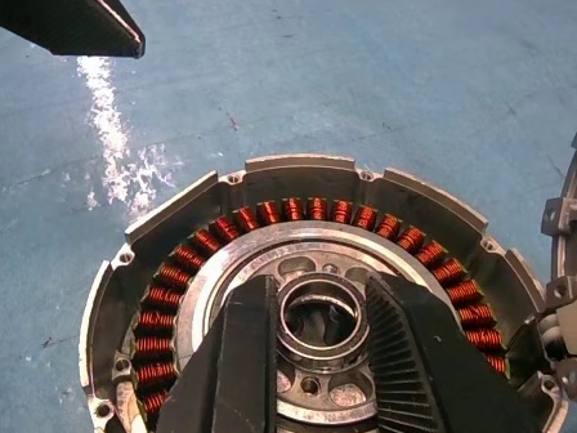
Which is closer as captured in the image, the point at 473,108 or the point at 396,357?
the point at 396,357

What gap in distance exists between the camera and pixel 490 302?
12.1cm

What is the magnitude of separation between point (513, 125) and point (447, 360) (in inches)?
6.46

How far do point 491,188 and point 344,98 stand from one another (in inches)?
2.79

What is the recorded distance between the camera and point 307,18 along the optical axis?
264 mm

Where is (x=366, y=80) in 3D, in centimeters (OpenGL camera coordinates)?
(3.4, 5.9, -22.8)

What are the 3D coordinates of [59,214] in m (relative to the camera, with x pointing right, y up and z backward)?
(-0.074, 0.001, -0.163)

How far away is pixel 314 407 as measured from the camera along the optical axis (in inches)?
3.62

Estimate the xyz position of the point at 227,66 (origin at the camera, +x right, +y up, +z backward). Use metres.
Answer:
(-0.027, 0.067, -0.230)

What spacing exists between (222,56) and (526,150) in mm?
135

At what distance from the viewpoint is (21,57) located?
22.7cm

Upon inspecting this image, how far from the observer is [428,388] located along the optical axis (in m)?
0.07

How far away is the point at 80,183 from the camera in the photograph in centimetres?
17.3

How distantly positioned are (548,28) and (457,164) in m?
0.13

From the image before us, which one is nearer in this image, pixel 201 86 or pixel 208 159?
pixel 208 159

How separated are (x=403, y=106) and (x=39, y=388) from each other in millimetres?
169

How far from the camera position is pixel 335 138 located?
0.650 ft

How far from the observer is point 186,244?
0.12 metres

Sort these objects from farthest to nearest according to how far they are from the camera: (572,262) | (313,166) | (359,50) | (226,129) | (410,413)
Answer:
1. (359,50)
2. (226,129)
3. (313,166)
4. (572,262)
5. (410,413)

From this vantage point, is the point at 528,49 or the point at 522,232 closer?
the point at 522,232

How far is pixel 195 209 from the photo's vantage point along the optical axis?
0.13 m

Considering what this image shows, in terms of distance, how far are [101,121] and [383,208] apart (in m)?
0.12

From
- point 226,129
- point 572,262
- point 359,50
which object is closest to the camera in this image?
point 572,262
